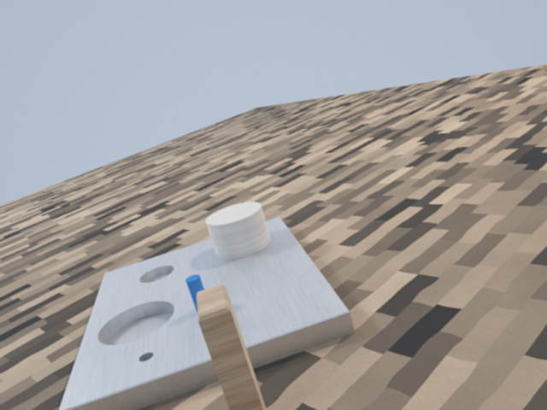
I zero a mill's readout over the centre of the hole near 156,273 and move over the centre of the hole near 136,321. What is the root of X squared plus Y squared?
about 2.0 in
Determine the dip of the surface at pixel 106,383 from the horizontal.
about 0°
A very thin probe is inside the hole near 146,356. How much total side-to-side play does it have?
about 0.2 in
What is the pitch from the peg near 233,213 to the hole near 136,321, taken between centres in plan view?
about 3.0 in
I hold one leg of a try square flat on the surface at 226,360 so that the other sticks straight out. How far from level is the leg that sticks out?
about 0°
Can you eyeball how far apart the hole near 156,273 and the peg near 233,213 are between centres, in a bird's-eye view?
about 1.9 in
